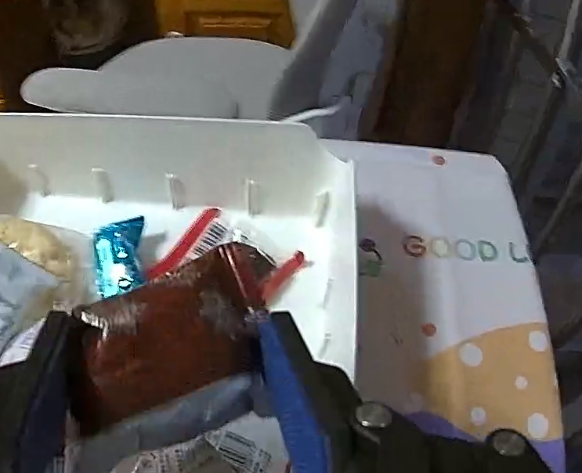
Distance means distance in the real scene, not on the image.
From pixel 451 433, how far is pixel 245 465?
147 mm

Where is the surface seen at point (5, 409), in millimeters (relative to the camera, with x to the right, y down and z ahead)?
(-50, 33, 72)

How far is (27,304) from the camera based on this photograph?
0.254 meters

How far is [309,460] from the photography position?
79 millimetres

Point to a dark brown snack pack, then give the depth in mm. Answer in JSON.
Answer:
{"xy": [159, 348], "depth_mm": 108}

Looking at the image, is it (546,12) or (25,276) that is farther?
(546,12)

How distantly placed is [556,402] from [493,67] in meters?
0.533

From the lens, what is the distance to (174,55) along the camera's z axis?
0.876 m

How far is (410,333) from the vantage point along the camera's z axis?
1.056 ft

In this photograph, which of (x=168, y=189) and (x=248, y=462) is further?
(x=168, y=189)

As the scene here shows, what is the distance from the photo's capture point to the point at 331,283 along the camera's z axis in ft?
0.990

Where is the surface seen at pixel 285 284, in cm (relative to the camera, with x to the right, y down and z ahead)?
(-0.3, 3.4, 33.8)

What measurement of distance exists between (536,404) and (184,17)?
100.5 centimetres

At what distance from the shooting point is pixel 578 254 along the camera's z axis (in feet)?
3.842

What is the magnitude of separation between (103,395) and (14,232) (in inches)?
10.33

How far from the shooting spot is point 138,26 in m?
1.354

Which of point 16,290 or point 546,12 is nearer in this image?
point 16,290

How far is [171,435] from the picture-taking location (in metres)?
0.106
